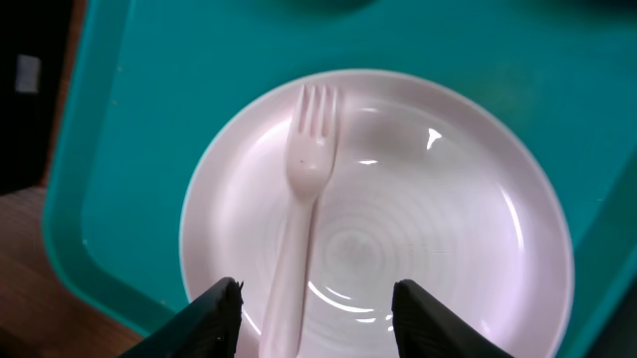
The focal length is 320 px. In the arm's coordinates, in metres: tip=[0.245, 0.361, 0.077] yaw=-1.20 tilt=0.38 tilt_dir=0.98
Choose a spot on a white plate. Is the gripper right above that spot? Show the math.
White plate: at (439, 210)
Where the gripper would land: (349, 227)
Gap right in the image ≈ 0.043 m
Gap up in the image ≈ 0.012 m
Image right, in the arm's axes = (cos(yaw), sin(yaw)) = (cos(-1.20), sin(-1.20)) = (0.362, -0.932)
Image up, in the arm's axes = (-sin(yaw), cos(yaw)) = (0.932, 0.362)
Move = gap right × image right + gap up × image up = 0.043 × (0.362, -0.932) + 0.012 × (0.932, 0.362) = (0.027, -0.036) m
New position = tip + move = (0.245, 0.361) + (0.027, -0.036) = (0.272, 0.325) m
Length of the move = √(0.027² + (-0.036)²) = 0.045 m
Lined up (within 0.02 m)? 0.045 ≥ 0.02, so no
